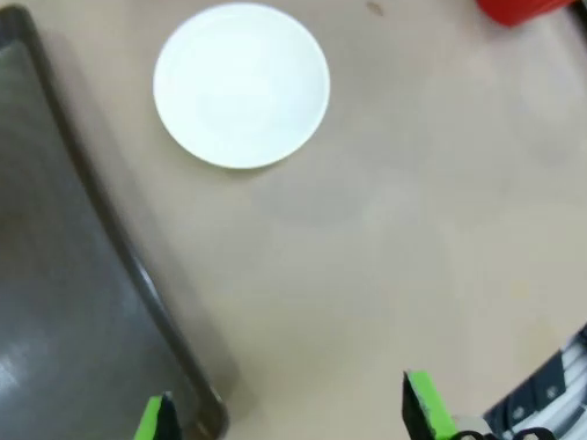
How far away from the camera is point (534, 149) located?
13.46 inches

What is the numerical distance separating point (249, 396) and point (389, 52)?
29.7 centimetres

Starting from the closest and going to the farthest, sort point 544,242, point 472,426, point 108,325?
point 472,426 < point 108,325 < point 544,242

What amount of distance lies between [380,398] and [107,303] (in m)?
0.226

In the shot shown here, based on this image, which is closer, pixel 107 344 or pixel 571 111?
pixel 107 344

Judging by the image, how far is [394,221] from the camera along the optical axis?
0.320m

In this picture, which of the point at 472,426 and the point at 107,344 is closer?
the point at 472,426

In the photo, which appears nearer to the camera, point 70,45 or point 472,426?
point 472,426

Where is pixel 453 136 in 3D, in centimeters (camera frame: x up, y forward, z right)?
(7.0, 32.8, 13.3)

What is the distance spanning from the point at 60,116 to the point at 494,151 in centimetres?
35.2

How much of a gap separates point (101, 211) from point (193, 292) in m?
0.090

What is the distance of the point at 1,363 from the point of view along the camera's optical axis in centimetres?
25.4

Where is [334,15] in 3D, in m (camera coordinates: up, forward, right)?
(0.167, 0.317, 0.035)

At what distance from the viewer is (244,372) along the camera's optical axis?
12.02 inches

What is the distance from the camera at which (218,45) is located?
27.5 centimetres

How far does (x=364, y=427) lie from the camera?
0.317 meters

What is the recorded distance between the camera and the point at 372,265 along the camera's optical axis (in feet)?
1.043

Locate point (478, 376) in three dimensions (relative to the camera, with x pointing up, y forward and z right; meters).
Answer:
(-0.134, 0.325, 0.164)

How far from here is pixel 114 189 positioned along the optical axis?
288 mm

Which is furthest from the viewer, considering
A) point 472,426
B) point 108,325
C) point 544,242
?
point 544,242

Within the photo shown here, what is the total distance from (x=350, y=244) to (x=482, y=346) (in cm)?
15.1

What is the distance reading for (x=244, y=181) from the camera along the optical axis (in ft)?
1.015

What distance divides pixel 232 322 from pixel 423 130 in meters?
0.213
